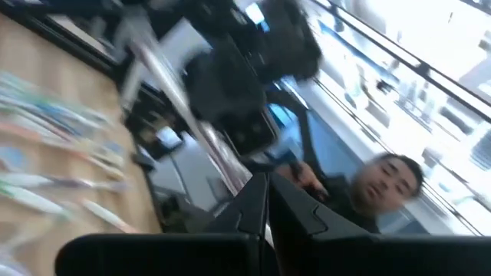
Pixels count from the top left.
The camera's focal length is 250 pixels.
In the direction the fingers point, how far is the toothbrush at x=100, y=211 ahead of the jaws? 7.5in.
What's the planar correction from the current tool axis to the toothbrush at x=100, y=211? Left: 8.5in; down: 6.1in.
